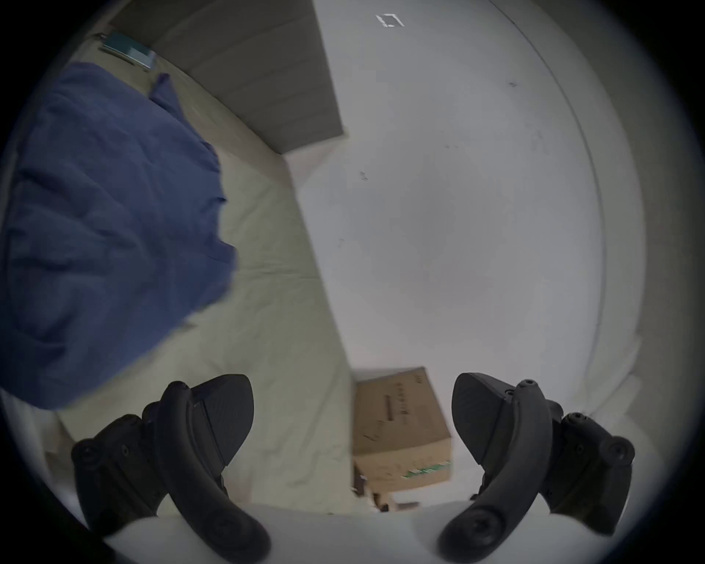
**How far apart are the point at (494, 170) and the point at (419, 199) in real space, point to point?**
That's roughly 0.568 metres.

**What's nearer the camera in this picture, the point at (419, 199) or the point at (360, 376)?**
The point at (419, 199) is nearer the lens.

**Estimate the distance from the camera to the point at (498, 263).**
I'd say 1.103 metres.

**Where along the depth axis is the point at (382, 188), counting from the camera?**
It's about 1.063 metres away.

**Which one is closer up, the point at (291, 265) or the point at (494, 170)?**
The point at (291, 265), it seems.

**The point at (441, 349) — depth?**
I'd estimate 1.250 metres.

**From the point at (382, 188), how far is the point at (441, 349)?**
Around 1.061 metres, point to point.

